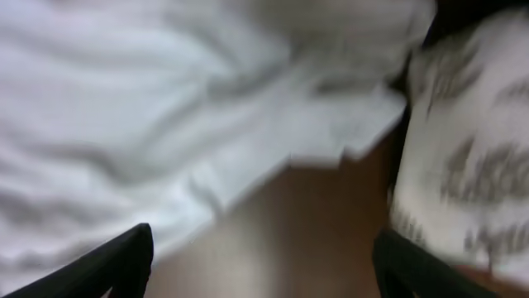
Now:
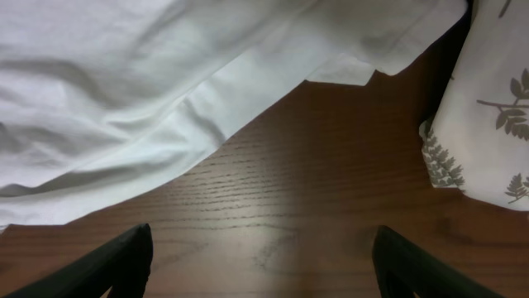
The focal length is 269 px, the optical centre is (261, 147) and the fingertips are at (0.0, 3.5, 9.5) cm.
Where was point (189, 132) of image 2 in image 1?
[189, 201]
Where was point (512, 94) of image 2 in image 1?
[447, 169]
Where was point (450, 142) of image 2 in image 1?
[410, 205]
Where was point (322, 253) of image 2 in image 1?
out of view
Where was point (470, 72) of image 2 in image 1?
[416, 153]
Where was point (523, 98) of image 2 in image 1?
[457, 170]
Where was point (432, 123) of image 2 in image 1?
[394, 191]
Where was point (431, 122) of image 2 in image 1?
[393, 191]
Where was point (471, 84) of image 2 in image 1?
[418, 160]
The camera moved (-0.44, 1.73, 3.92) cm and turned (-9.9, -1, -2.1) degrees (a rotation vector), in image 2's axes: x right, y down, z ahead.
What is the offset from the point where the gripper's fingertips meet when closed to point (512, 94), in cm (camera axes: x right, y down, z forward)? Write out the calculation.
Match in image 1: (447, 169)
Lens distortion: small
With the camera's turn undone = (447, 169) rotated by (9.9, 1, 2.1) degrees = (454, 129)
Shift in x = 454 - 512 = -58 px
Pixels from centre = 454 - 261 = 193 px
Depth = (focal length * move right - pixels from centre * move ahead) / shift = (269 * (-0.44) - 193 * 3.92) / (-58) = (-118.36 - 756.56) / (-58) = -874.92 / (-58) = 15.1 cm
Right of the camera = (x - centre x) * depth / focal length = (512 - 261) * 15.1 / 269 = 14.1 cm
Down from the camera = (y - centre y) * depth / focal length = (94 - 147) * 15.1 / 269 = -3.0 cm
From the fingertips = (right, down, depth) - fingertips = (14.1, -3.0, 15.1) - (0.0, 3.5, 9.5) = (14.1, -6.5, 5.6) cm
Would closing now pinch that exact spot? no
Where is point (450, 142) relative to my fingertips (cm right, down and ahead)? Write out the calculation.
Match in image 1: (410, 205)
Lens distortion: small
With the camera's turn undone = (410, 205) rotated by (9.9, 1, 2.1) degrees = (411, 163)
Shift in x = 411 - 450 = -39 px
Pixels from centre = 411 - 261 = 150 px
Depth = (focal length * move right - pixels from centre * move ahead) / shift = (269 * (-0.44) - 150 * 3.92) / (-39) = (-118.36 - 588) / (-39) = -706.36 / (-39) = 18.1 cm
Right of the camera = (x - centre x) * depth / focal length = (450 - 261) * 18.1 / 269 = 12.7 cm
Down from the camera = (y - centre y) * depth / focal length = (142 - 147) * 18.1 / 269 = -0.3 cm
From the fingertips = (right, down, depth) - fingertips = (12.7, -0.3, 18.1) - (0.0, 3.5, 9.5) = (12.7, -3.8, 8.6) cm
Would closing now pinch that exact spot? no
